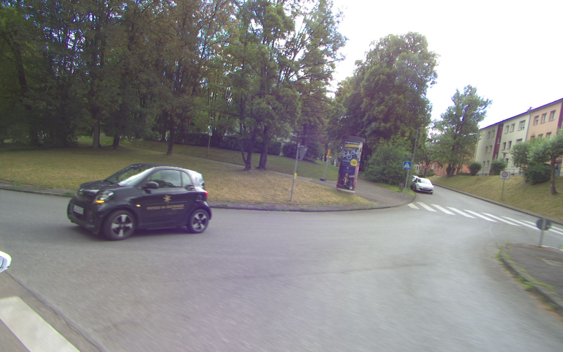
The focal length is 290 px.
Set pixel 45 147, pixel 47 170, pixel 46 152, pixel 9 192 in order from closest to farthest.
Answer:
pixel 9 192
pixel 47 170
pixel 46 152
pixel 45 147

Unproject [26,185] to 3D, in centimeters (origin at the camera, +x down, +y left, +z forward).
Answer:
(5, 999, 1129)

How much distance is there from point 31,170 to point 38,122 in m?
12.7

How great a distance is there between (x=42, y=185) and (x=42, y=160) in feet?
23.4

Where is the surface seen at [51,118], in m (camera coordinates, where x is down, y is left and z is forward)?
(-5.02, 18.43, 23.01)

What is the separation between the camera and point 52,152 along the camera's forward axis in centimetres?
2154

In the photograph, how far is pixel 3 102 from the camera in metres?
20.2

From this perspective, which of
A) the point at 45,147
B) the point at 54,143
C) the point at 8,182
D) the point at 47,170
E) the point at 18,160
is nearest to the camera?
the point at 8,182

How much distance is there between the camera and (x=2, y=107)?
20214 mm

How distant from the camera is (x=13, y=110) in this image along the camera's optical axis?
71.4ft

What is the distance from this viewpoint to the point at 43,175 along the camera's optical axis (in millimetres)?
12851

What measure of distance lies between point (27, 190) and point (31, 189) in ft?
1.71

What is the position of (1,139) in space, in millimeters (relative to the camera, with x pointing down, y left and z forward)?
(-2978, 19628, 20221)

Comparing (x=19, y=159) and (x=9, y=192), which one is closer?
(x=9, y=192)

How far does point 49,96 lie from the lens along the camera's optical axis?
778 inches

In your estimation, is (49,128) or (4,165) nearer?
(4,165)

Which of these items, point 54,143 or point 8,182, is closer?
point 8,182

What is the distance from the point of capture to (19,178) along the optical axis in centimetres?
1223

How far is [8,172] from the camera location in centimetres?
1300

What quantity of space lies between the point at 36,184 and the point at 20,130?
49.8ft

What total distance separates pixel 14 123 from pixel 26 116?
1.03m

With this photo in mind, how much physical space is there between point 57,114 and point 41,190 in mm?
16480

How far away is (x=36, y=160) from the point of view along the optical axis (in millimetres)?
17026
